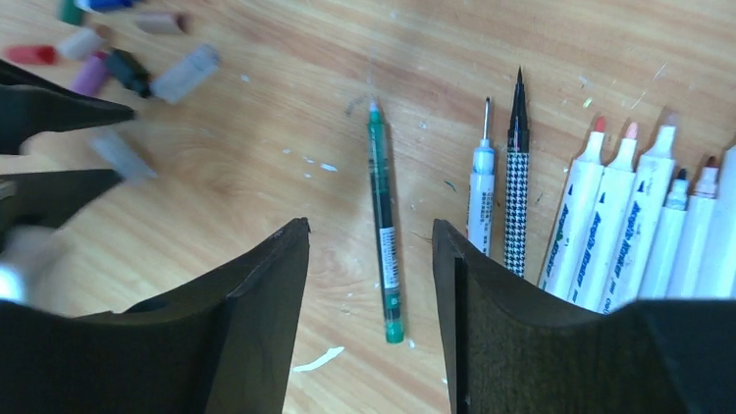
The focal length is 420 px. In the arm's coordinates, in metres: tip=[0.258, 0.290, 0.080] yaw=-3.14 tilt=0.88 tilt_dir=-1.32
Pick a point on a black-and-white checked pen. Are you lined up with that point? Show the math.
Black-and-white checked pen: pixel (519, 122)
Going straight down, the gripper lands at: (411, 212)
Gap right in the picture ≈ 0.051 m
Gap up in the picture ≈ 0.044 m
Picture right, in the arm's axes = (cos(yaw), sin(yaw)) = (cos(-3.14), sin(-3.14)) = (-1.000, -0.002)
Picture up, in the arm's axes = (-sin(yaw), cos(yaw)) = (0.002, -1.000)
Move = gap right × picture right + gap up × picture up = 0.051 × (-1.000, -0.002) + 0.044 × (0.002, -1.000) = (-0.051, -0.044) m
Target = tip + move = (0.258, 0.290) + (-0.051, -0.044) = (0.207, 0.246) m
Distance to move = √((-0.051)² + (-0.044)²) = 0.067 m
Lined up (within 0.02 m)? 0.067 ≥ 0.02, so no
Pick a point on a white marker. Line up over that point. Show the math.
White marker: pixel (565, 249)
Going straight down, the gripper lands at: (411, 212)
Gap right in the picture ≈ 0.071 m
Gap up in the picture ≈ -0.012 m
Picture right, in the arm's axes = (cos(yaw), sin(yaw)) = (cos(-3.14), sin(-3.14)) = (-1.000, -0.002)
Picture up, in the arm's axes = (-sin(yaw), cos(yaw)) = (0.002, -1.000)
Move = gap right × picture right + gap up × picture up = 0.071 × (-1.000, -0.002) + (-0.012) × (0.002, -1.000) = (-0.071, 0.012) m
Target = tip + move = (0.258, 0.290) + (-0.071, 0.012) = (0.187, 0.302) m
Distance to move = √((-0.071)² + 0.012²) = 0.072 m
Lined up before the move (within 0.02 m)? 0.072 ≥ 0.02, so no
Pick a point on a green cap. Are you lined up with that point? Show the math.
Green cap: pixel (394, 331)
Going straight down, the gripper lands at: (411, 212)
Gap right in the picture ≈ -0.008 m
Gap up in the picture ≈ -0.060 m
Picture right, in the arm's axes = (cos(yaw), sin(yaw)) = (cos(-3.14), sin(-3.14)) = (-1.000, -0.002)
Picture up, in the arm's axes = (-sin(yaw), cos(yaw)) = (0.002, -1.000)
Move = gap right × picture right + gap up × picture up = -0.008 × (-1.000, -0.002) + (-0.060) × (0.002, -1.000) = (0.008, 0.060) m
Target = tip + move = (0.258, 0.290) + (0.008, 0.060) = (0.266, 0.350) m
Distance to move = √(0.008² + 0.060²) = 0.061 m
Lined up (within 0.02 m)? 0.061 ≥ 0.02, so no
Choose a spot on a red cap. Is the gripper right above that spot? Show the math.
Red cap: pixel (36, 55)
Going straight down, the gripper lands at: (411, 212)
Gap right in the picture ≈ -0.239 m
Gap up in the picture ≈ 0.092 m
Picture right, in the arm's axes = (cos(yaw), sin(yaw)) = (cos(-3.14), sin(-3.14)) = (-1.000, -0.002)
Picture up, in the arm's axes = (-sin(yaw), cos(yaw)) = (0.002, -1.000)
Move = gap right × picture right + gap up × picture up = -0.239 × (-1.000, -0.002) + 0.092 × (0.002, -1.000) = (0.239, -0.092) m
Target = tip + move = (0.258, 0.290) + (0.239, -0.092) = (0.497, 0.198) m
Distance to move = √(0.239² + (-0.092)²) = 0.256 m
Lined up (within 0.02 m)? 0.256 ≥ 0.02, so no
